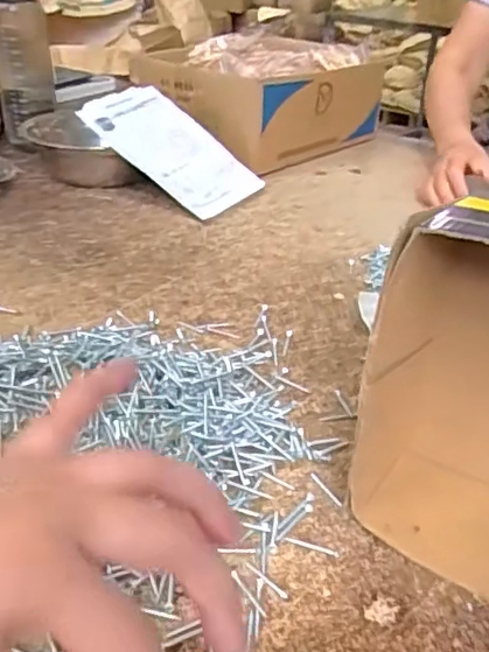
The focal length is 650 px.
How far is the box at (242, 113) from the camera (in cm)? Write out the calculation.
Edges: (132, 81), (381, 95)
True size ≈ 38.6 cm
Size in pixels = sqrt((381 - 132)^2 + (95 - 81)^2) = 249 px
Depth = focal length * true size / size in pixels = 650 * 38.6 / 249 = 100.8 cm
